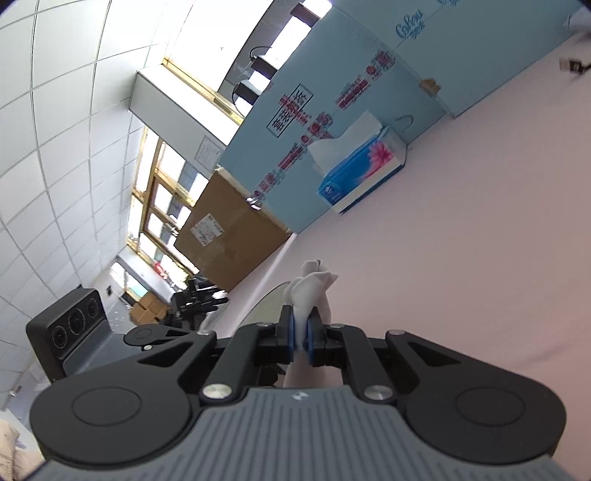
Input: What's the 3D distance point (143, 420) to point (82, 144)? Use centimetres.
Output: The distance is about 287.0 centimetres.
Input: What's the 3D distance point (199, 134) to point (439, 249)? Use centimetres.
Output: The distance is about 235.2 centimetres.
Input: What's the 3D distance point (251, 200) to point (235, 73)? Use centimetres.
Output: The distance is about 254.5 centimetres.
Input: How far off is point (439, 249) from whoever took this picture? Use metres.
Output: Roughly 0.185 metres.
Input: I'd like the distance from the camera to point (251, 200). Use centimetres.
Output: 71.9 centimetres or so.
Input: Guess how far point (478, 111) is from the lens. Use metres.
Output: 0.270 metres, roughly.
